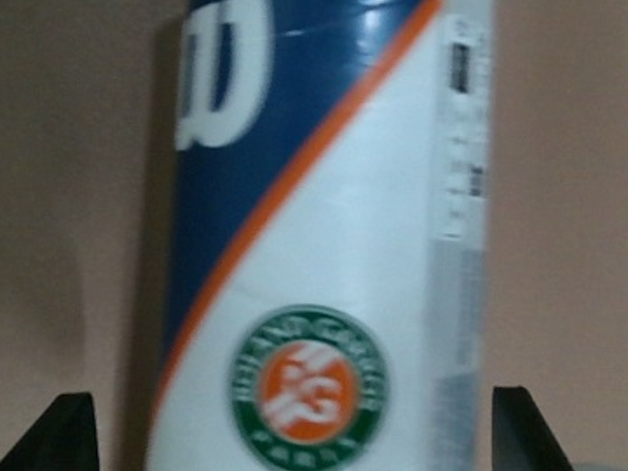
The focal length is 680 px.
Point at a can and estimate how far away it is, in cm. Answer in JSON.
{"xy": [311, 452], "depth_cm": 14.5}
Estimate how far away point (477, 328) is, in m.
0.171
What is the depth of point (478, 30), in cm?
17.1
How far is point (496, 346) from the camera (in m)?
0.226
